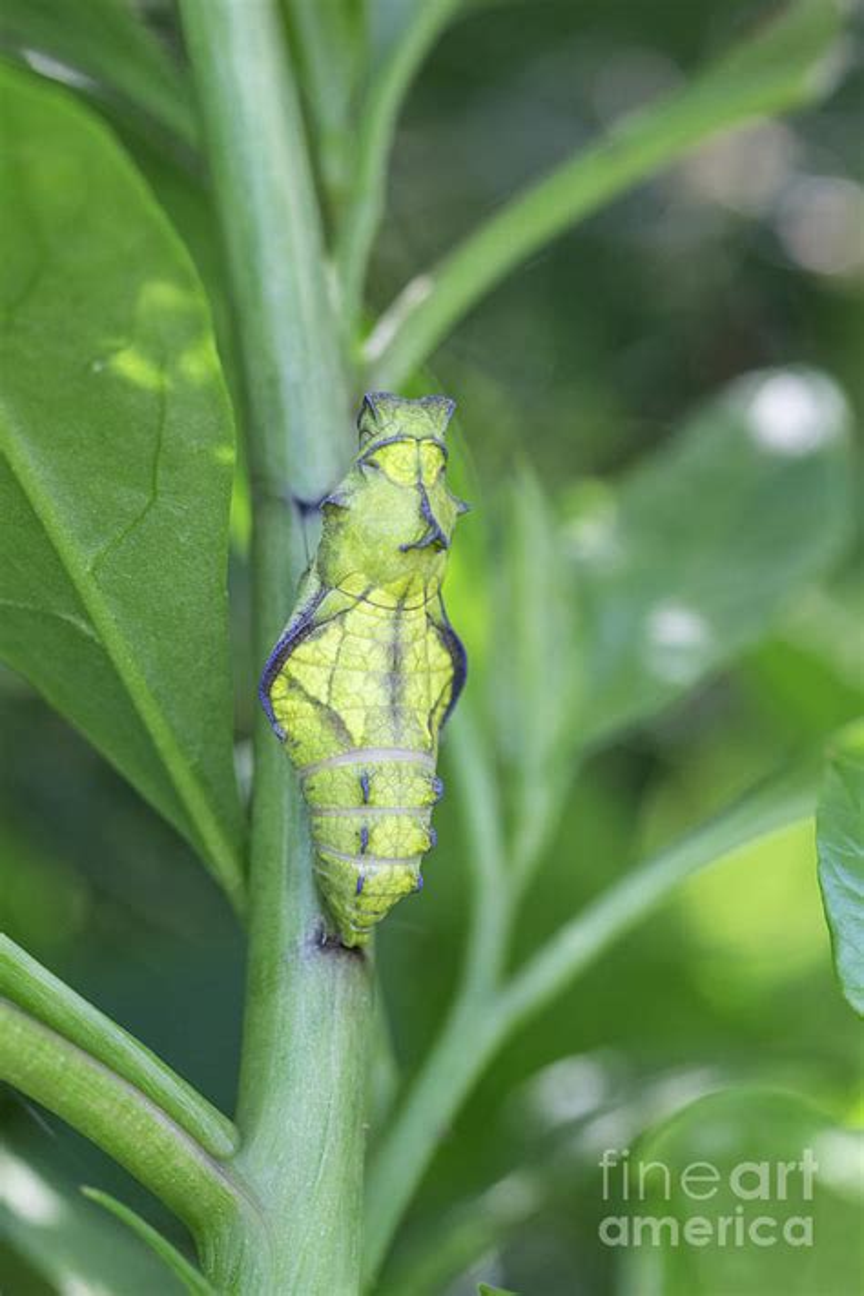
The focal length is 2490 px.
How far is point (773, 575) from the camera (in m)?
0.173
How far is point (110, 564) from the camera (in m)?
0.118
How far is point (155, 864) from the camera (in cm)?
22.0
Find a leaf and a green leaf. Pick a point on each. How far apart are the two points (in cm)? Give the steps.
Leaf: at (533, 662), depth ≈ 15.3 cm
Green leaf: at (708, 542), depth ≈ 17.8 cm
Gap in the image plane ≈ 1.6 cm
Depth gap = 17.8 − 15.3 = 2.5 cm
Total distance = √(gap in the image plane² + depth gap²) = √(1.6² + 2.5²) = 3.0 cm
